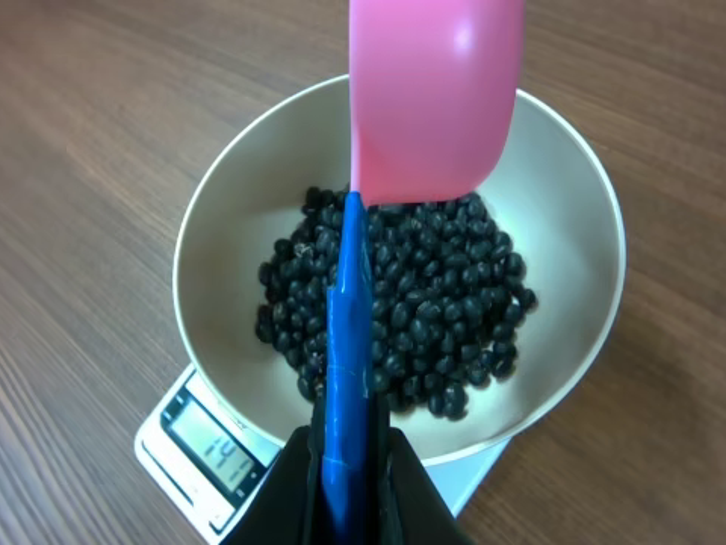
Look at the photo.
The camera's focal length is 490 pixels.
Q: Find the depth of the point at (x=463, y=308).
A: 21.7 centimetres.
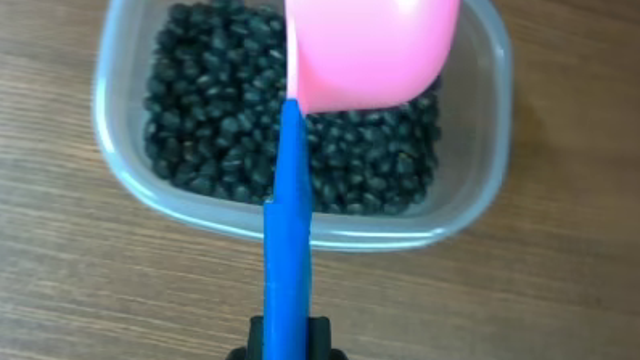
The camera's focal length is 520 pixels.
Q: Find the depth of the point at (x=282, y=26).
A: 24.2 centimetres.
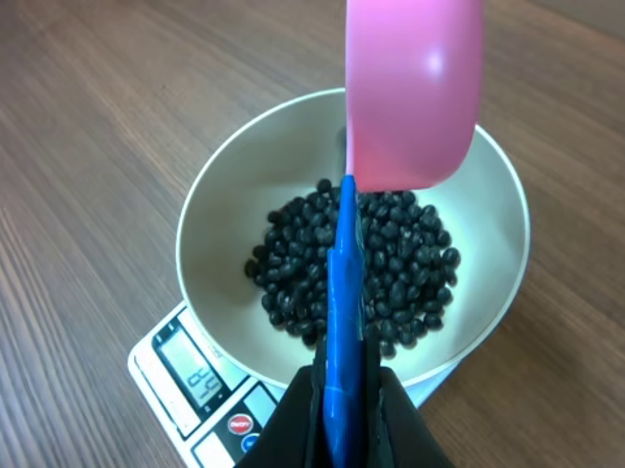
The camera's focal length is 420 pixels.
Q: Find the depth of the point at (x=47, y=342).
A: 32.3 centimetres.
